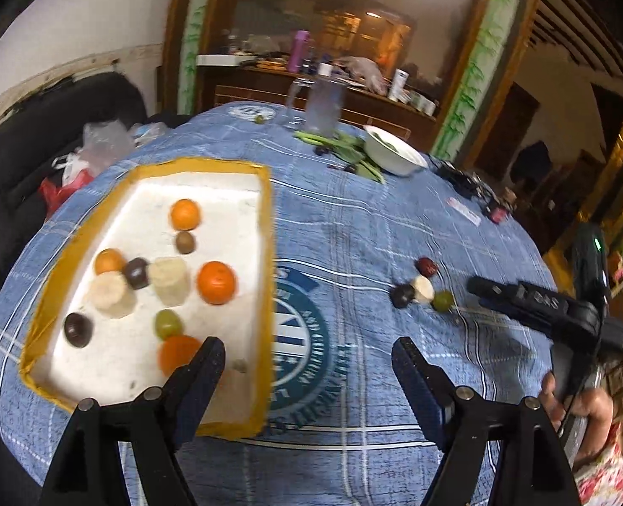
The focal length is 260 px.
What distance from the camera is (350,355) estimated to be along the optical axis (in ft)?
0.65

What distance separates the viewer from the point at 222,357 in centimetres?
10.2

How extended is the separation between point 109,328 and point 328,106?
529mm

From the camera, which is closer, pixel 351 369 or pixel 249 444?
pixel 249 444

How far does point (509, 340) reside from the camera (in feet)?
0.81

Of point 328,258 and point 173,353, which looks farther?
point 328,258

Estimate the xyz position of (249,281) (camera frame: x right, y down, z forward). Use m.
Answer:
(-0.056, 0.026, 0.228)

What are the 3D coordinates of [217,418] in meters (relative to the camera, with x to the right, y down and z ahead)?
(-0.063, 0.108, 0.137)

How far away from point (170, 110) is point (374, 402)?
171.6 cm

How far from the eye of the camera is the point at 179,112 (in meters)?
1.28

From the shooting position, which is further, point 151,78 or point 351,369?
point 151,78

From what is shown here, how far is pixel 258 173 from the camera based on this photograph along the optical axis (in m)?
0.31

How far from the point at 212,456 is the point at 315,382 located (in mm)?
94

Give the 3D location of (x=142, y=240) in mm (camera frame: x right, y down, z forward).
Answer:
(-178, -17, 230)

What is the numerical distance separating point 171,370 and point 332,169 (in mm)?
356

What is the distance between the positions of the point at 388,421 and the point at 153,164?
37.9 cm

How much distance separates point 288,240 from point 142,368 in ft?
0.64

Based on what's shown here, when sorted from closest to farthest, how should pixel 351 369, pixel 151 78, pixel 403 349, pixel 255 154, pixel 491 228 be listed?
pixel 403 349 < pixel 351 369 < pixel 255 154 < pixel 491 228 < pixel 151 78

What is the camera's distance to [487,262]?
1.199ft

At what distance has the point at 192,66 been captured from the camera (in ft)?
3.51

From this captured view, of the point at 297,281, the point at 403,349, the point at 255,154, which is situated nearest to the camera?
the point at 403,349

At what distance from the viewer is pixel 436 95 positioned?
39.85 inches

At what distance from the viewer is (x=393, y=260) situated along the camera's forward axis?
301 millimetres
